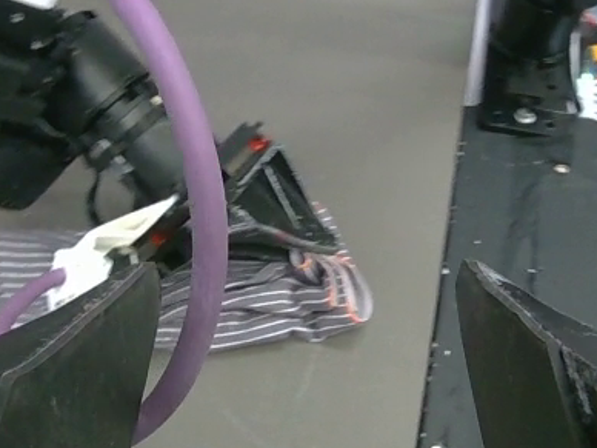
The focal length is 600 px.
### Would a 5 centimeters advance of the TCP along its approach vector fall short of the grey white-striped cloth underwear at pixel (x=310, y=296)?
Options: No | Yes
Yes

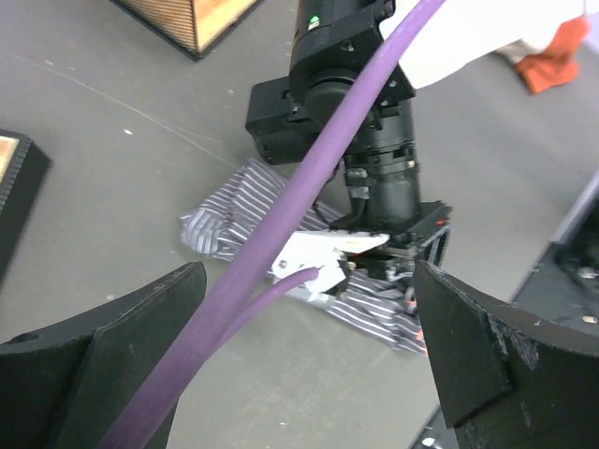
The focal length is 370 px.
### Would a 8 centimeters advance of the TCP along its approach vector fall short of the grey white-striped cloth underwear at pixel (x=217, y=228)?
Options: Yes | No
Yes

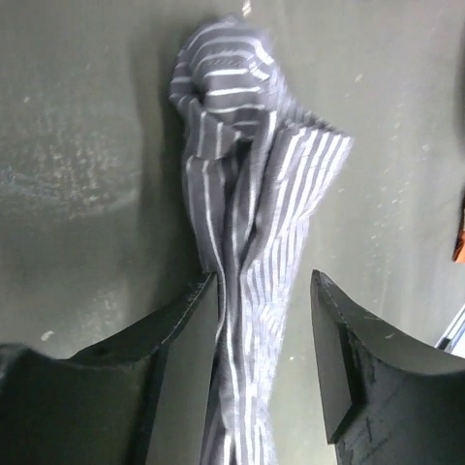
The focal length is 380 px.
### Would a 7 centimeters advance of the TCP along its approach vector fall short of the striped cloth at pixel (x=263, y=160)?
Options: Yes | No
No

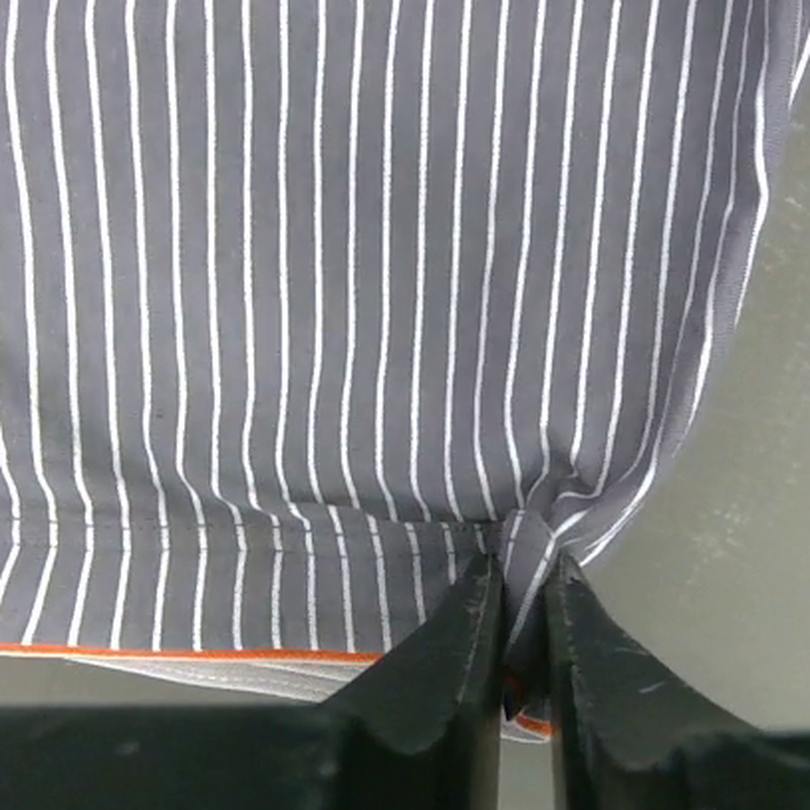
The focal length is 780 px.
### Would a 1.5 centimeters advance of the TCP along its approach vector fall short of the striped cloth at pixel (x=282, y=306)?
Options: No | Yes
Yes

